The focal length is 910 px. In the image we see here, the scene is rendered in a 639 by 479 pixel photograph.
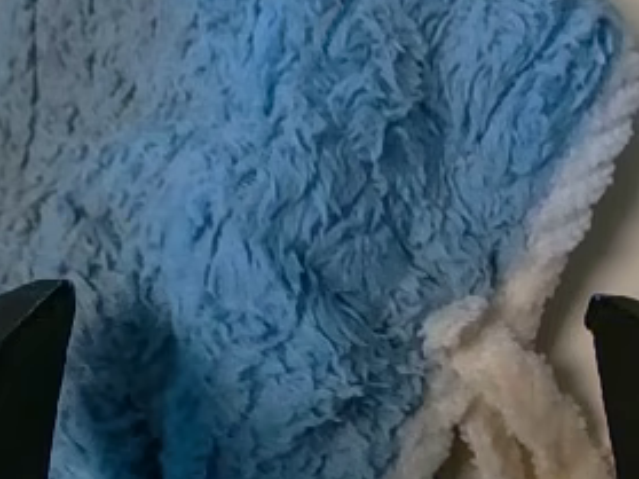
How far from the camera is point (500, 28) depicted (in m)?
0.12

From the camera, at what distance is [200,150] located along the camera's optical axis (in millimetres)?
123

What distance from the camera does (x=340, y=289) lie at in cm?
11.8

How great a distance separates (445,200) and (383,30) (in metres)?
0.02

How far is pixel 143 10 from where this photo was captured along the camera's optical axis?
139 millimetres

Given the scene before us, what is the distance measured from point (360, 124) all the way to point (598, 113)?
0.106ft

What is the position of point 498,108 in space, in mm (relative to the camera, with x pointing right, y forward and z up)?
(24, 122, 17)

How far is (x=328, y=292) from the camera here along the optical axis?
0.12 metres

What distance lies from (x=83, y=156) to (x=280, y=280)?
0.145ft

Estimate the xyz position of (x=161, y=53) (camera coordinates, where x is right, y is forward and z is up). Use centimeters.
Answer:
(-2.4, 13.5, 2.8)

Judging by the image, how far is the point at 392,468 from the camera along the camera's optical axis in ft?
0.39

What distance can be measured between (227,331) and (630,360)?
0.165 ft

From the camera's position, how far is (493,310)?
4.83 inches

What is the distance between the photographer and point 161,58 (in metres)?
0.13

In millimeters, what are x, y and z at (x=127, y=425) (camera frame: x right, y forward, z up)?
(-26, 120, -25)

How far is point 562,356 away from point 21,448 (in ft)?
0.27

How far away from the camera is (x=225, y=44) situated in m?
0.13
